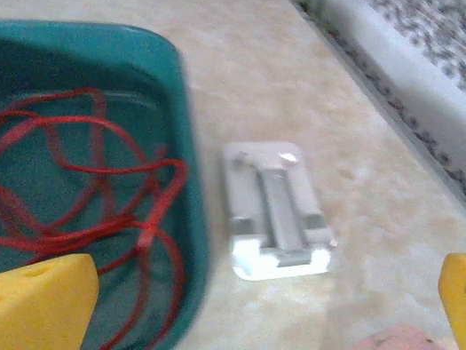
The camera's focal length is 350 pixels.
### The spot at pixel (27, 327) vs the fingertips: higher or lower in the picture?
Lower.

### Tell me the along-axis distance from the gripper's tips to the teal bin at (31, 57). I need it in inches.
7.5

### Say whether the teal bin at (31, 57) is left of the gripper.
Yes.

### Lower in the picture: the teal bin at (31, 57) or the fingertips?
The fingertips.

